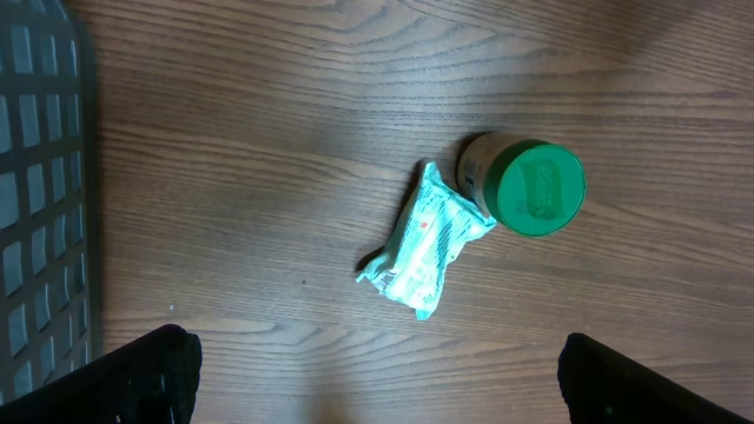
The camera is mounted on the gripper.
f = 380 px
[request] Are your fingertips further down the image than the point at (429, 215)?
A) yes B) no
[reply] A
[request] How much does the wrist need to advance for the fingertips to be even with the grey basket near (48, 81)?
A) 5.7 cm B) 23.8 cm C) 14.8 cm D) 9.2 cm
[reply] C
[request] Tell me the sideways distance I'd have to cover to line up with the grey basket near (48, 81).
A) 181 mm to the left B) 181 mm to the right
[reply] A
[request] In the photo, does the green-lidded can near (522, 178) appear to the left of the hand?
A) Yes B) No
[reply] B
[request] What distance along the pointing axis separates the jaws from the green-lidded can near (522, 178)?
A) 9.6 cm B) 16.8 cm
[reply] B
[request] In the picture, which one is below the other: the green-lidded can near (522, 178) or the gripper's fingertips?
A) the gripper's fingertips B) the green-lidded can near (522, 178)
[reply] A
